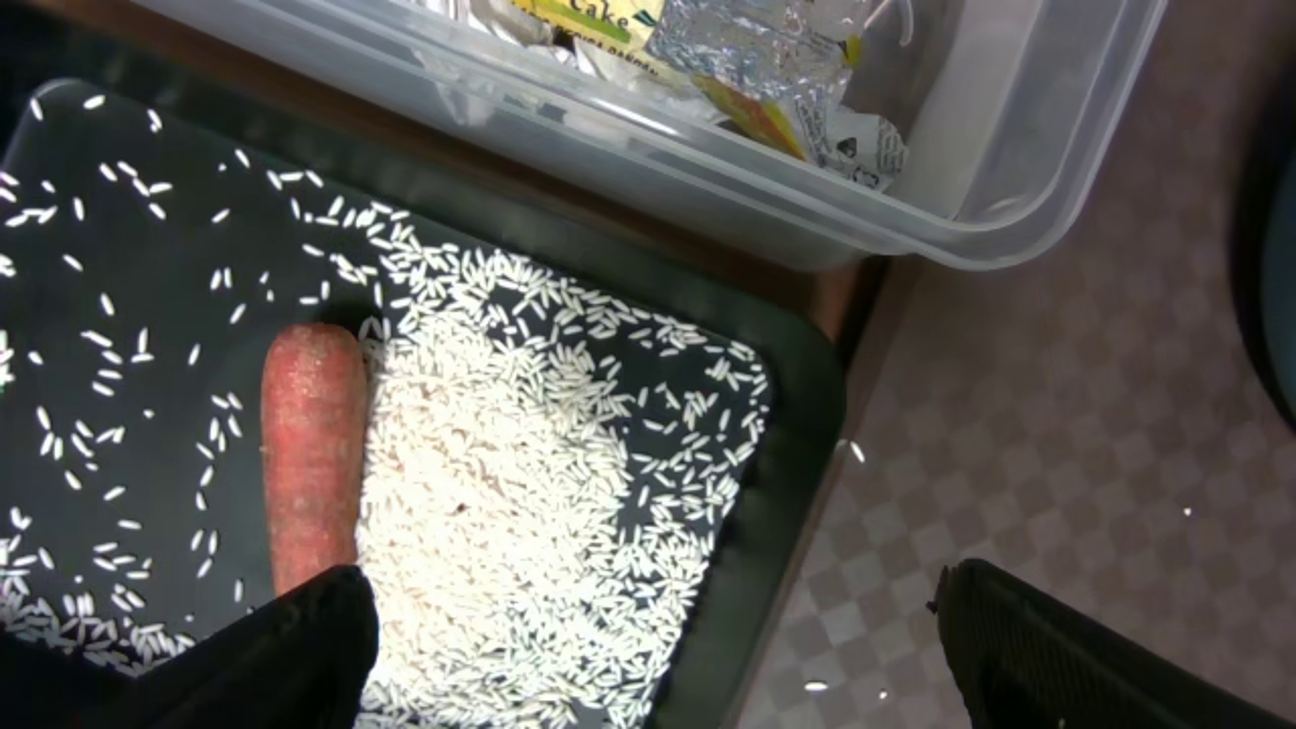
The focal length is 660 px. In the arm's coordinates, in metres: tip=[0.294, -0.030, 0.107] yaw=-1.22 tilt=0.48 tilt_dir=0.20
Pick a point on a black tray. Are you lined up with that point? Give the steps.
Black tray: at (51, 49)
Spot straight below the gripper: (621, 479)
Error right in the image ~ -0.172 m
Error up in the image ~ 0.129 m
Image right, in the arm's axes = (cos(yaw), sin(yaw)) = (cos(-1.22), sin(-1.22)) = (0.344, -0.939)
Image up, in the arm's axes = (-sin(yaw), cos(yaw)) = (0.939, 0.344)
Move = error right * image right + error up * image up = -0.172 * (0.344, -0.939) + 0.129 * (0.939, 0.344) = (0.062, 0.206) m
New position = tip + move = (0.294, -0.030) + (0.062, 0.206) = (0.356, 0.176) m
Distance to move = sqrt(0.062**2 + 0.206**2) = 0.215 m
Lined up (within 0.02 m)? 0.215 >= 0.02, so no
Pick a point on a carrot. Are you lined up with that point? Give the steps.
Carrot: at (312, 377)
Spot straight below the gripper: (621, 479)
Error right in the image ~ -0.085 m
Error up in the image ~ 0.031 m
Image right, in the arm's axes = (cos(yaw), sin(yaw)) = (cos(-1.22), sin(-1.22)) = (0.344, -0.939)
Image up, in the arm's axes = (-sin(yaw), cos(yaw)) = (0.939, 0.344)
Move = error right * image right + error up * image up = -0.085 * (0.344, -0.939) + 0.031 * (0.939, 0.344) = (0.000, 0.090) m
New position = tip + move = (0.294, -0.030) + (0.000, 0.090) = (0.294, 0.060) m
Distance to move = sqrt(0.000**2 + 0.090**2) = 0.090 m
Lined up (within 0.02 m)? 0.090 >= 0.02, so no
